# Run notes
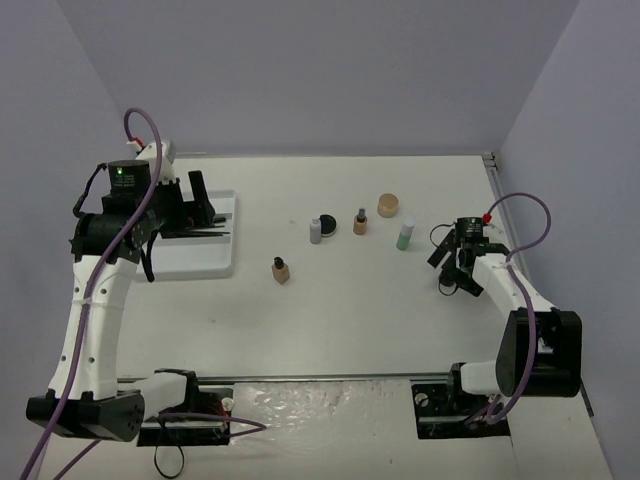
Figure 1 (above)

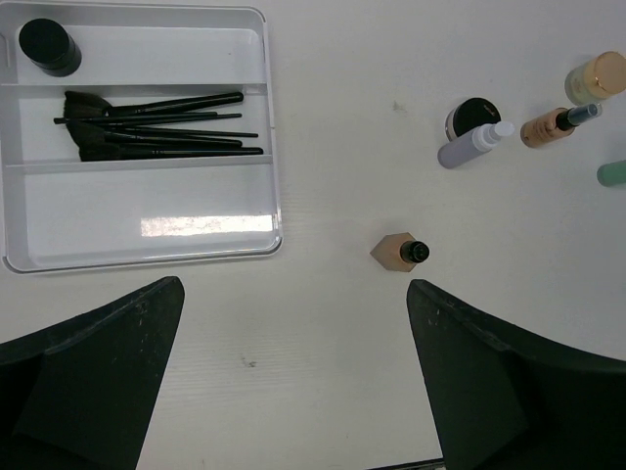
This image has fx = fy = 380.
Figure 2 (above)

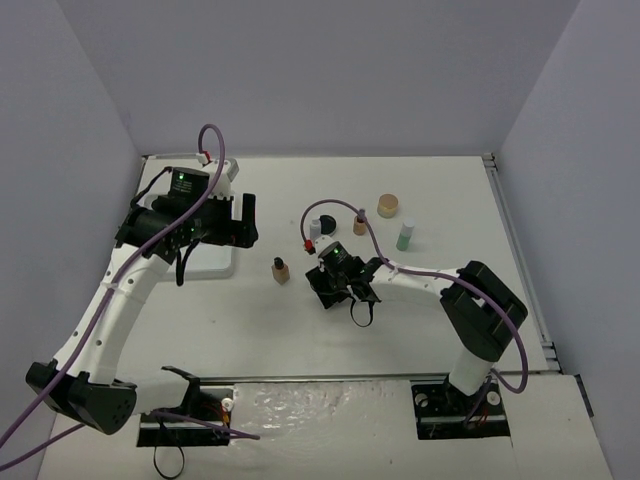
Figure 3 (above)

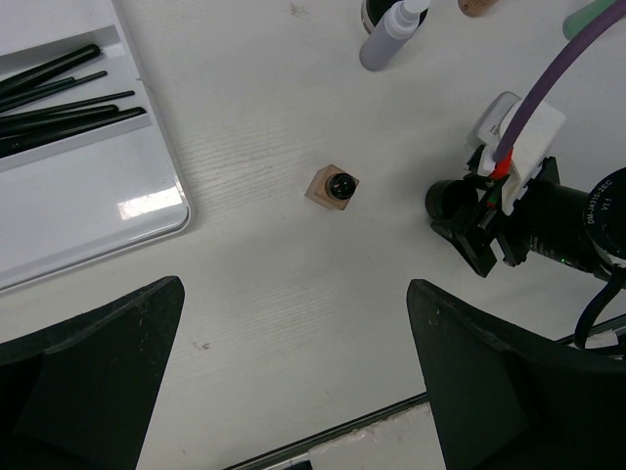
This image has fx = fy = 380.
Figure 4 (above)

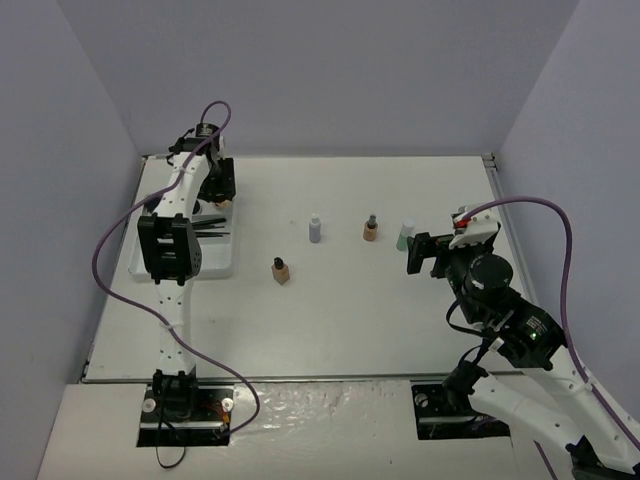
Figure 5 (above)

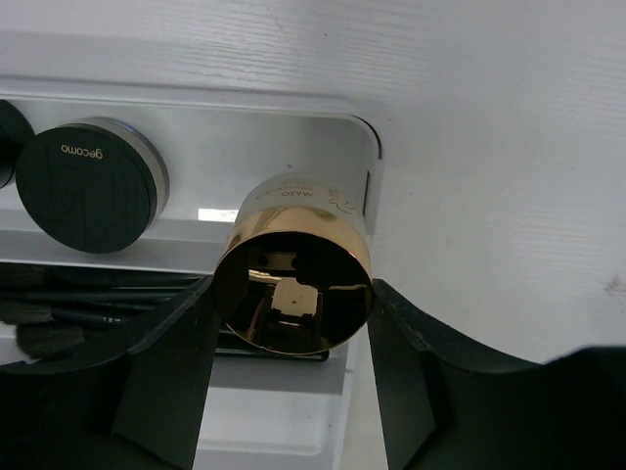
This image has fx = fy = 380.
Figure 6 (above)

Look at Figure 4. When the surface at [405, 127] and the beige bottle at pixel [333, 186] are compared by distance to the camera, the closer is the beige bottle at pixel [333, 186].
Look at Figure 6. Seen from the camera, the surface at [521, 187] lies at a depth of 204 mm.
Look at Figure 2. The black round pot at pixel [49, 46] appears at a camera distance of 379 mm.
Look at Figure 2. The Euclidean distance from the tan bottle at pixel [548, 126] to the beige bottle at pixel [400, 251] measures 259 mm.
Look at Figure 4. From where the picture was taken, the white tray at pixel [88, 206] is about 364 mm away.
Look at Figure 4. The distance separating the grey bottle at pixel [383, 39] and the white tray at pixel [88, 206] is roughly 315 mm.
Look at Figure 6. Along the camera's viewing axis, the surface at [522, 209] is 209 mm out.
